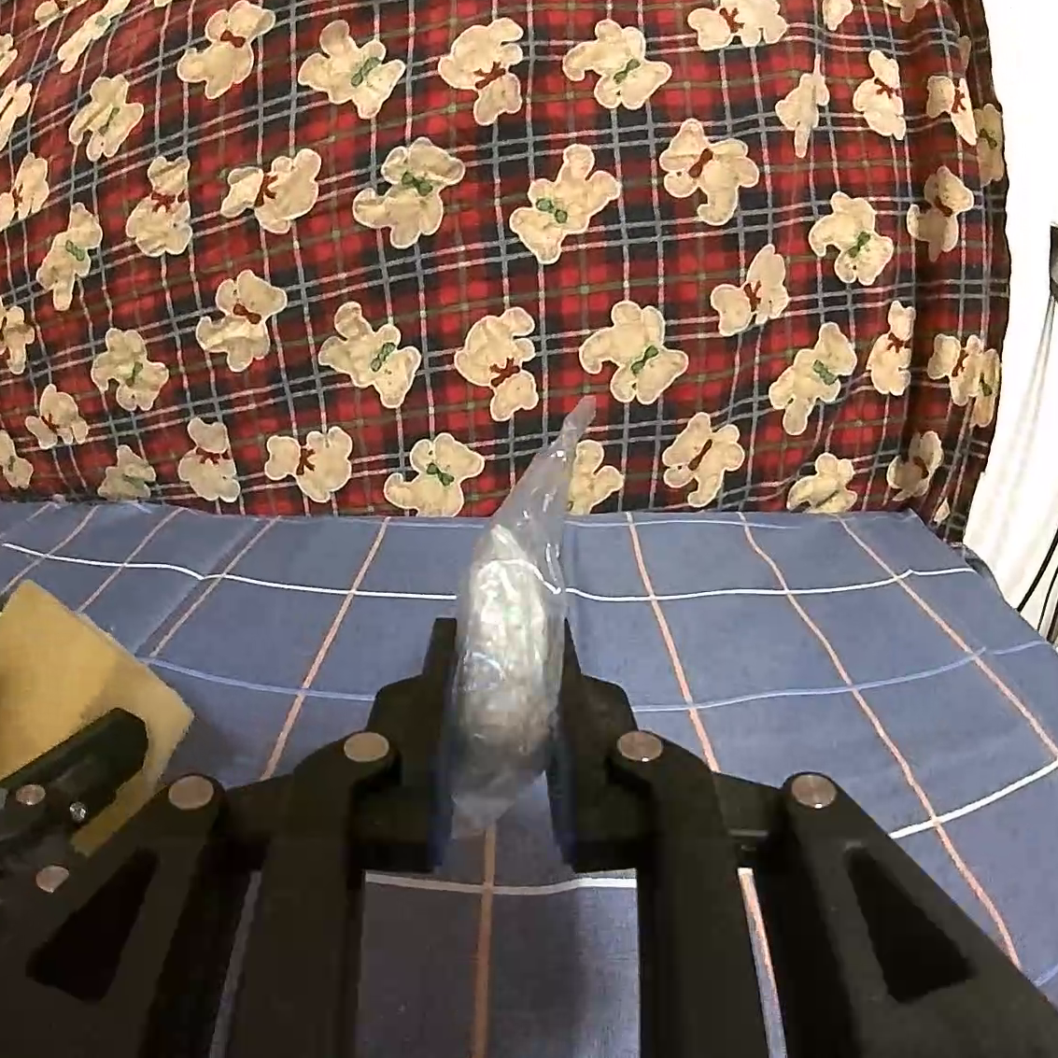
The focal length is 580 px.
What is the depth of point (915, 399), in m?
0.382
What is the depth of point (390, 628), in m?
0.301
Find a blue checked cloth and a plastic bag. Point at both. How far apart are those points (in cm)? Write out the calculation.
Blue checked cloth: at (780, 646), depth ≈ 27.1 cm
Plastic bag: at (511, 600), depth ≈ 9.6 cm
Offset across the image ≈ 16.4 cm
Depth offset = 27.1 − 9.6 = 17.5 cm
Distance = √(offset across the image² + depth offset²) = √(16.4² + 17.5²) = 24.0 cm
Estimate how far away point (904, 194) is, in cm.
32.4
